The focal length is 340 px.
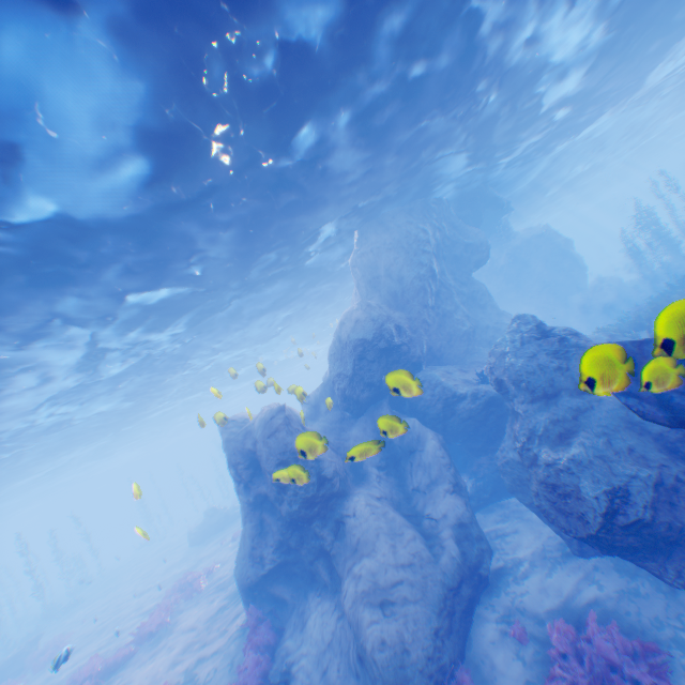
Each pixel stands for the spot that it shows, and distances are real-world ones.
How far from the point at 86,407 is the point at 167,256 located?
1707cm

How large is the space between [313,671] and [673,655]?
808 cm

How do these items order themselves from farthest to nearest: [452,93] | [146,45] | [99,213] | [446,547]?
1. [452,93]
2. [446,547]
3. [99,213]
4. [146,45]

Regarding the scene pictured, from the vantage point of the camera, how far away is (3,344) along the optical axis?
11.8 metres

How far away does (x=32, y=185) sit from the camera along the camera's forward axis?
7254 mm

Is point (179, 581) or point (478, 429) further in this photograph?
point (179, 581)

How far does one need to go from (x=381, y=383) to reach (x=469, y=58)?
429 inches

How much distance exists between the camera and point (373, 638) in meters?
7.89

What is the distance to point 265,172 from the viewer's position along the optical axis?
10547 mm

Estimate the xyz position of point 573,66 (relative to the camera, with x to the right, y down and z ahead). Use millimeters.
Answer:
(9412, -11247, 13977)

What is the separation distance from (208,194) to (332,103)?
14.2ft

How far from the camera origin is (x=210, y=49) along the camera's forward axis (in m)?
6.56

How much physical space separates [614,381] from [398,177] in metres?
14.0

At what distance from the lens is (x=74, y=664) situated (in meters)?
17.4

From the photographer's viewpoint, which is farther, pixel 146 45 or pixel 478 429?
pixel 478 429

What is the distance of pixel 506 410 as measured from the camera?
37.1 feet

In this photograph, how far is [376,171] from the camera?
13773mm

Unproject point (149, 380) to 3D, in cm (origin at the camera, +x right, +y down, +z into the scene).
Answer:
(-1378, 271, 2442)

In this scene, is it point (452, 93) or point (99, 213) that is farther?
point (452, 93)

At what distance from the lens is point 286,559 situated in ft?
36.2

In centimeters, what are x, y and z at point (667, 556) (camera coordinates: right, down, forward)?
(618, 406, 652)

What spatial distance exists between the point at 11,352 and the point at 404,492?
49.4 feet

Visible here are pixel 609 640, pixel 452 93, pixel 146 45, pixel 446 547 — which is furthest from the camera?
pixel 452 93
